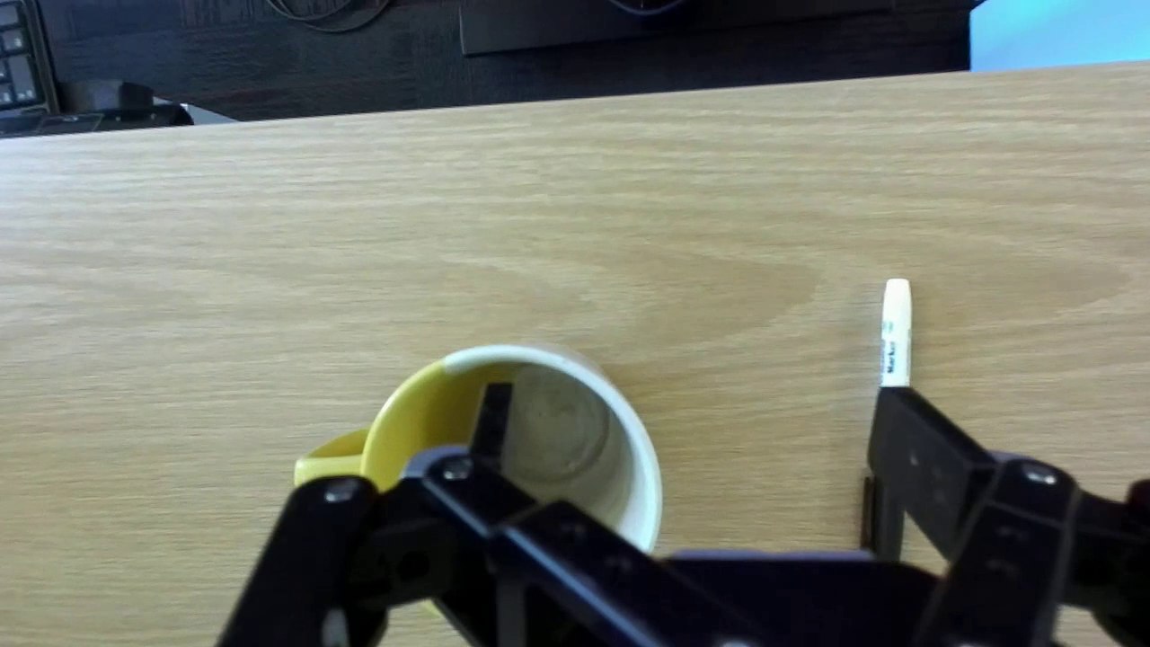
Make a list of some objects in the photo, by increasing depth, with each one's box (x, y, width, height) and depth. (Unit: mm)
- white marker pen: [880, 279, 32, 108], 288 mm
- yellow and white mug: [295, 344, 367, 207], 315 mm

